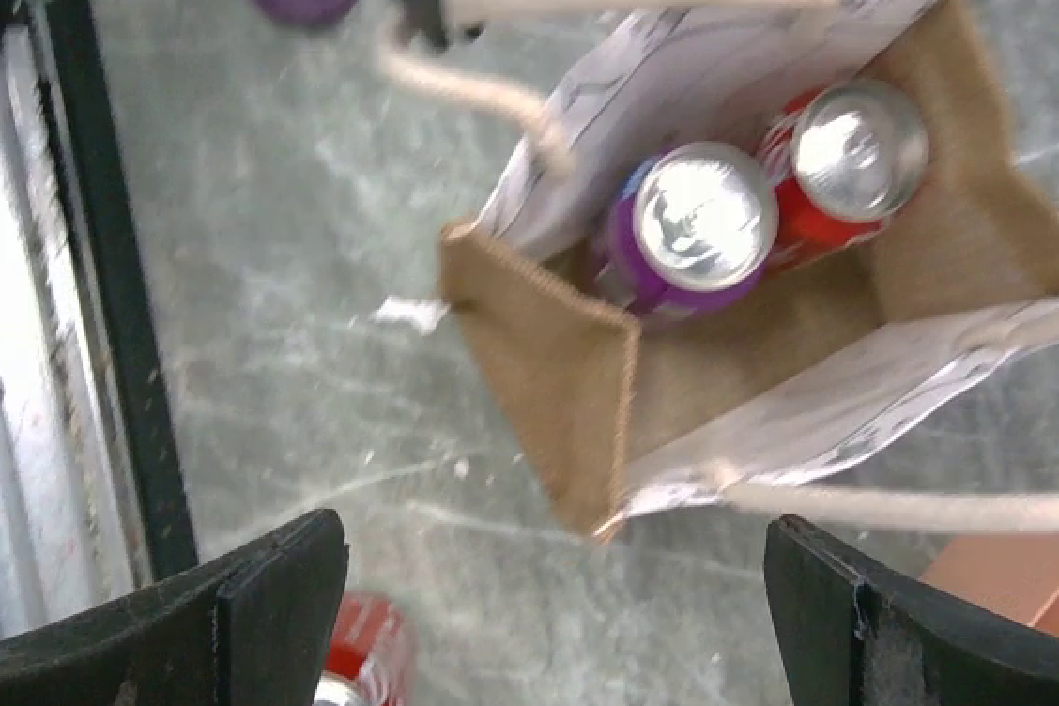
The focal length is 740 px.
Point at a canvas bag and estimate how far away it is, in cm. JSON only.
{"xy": [763, 395], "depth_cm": 39.4}
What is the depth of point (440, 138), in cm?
37.4
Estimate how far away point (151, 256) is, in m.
0.35
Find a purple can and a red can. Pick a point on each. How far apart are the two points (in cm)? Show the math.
Purple can: at (684, 245), depth ≈ 27.6 cm
Red can: at (842, 154), depth ≈ 28.4 cm
Offset in the image plane ≈ 7.3 cm
Depth offset = 28.4 - 27.6 = 0.8 cm
Total distance = √(offset in the image plane² + depth offset²) = √(7.3² + 0.8²) = 7.3 cm
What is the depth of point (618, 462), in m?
0.23
